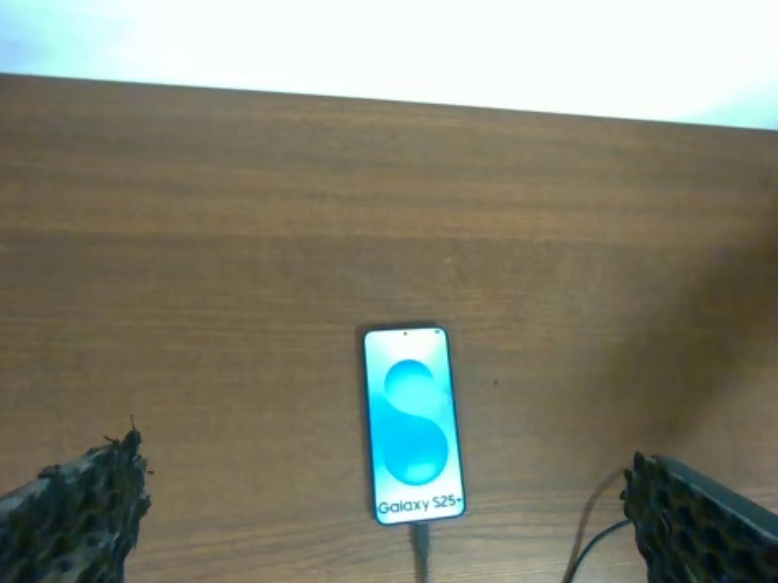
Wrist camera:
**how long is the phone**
15.8 centimetres

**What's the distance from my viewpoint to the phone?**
44.5 centimetres

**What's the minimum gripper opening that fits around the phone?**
7.4 centimetres

